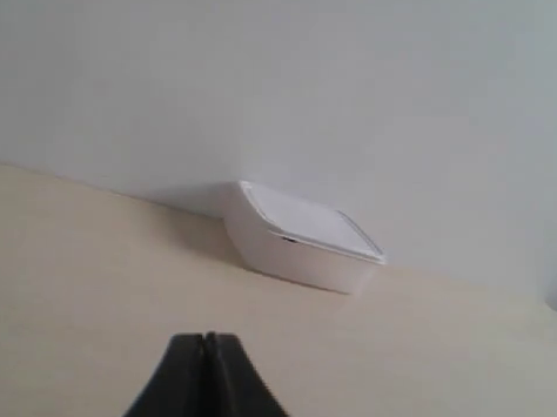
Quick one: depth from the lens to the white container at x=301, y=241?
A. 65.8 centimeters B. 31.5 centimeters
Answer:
A
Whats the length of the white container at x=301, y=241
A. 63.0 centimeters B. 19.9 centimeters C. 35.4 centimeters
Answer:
B
